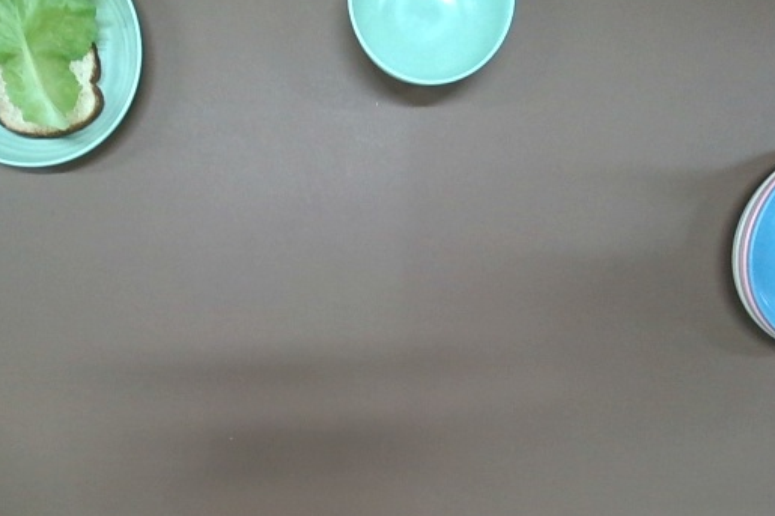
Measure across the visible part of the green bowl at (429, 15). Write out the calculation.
True span: about 13.0 cm
Edge pixels: (351, 21), (510, 21)
Apparent span = 510 - 351 = 159 px
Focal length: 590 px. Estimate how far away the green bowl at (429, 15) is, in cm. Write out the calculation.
Distance from the camera = focal length * true span / apparent span = 590 * 13.0 / 159 = 48.2 cm
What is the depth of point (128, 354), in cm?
55.1
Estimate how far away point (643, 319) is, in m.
0.561
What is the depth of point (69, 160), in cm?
50.4
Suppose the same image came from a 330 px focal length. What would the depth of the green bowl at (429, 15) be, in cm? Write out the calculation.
Distance from the camera = focal length * true span / apparent span = 330 * 13.0 / 159 = 27.0 cm
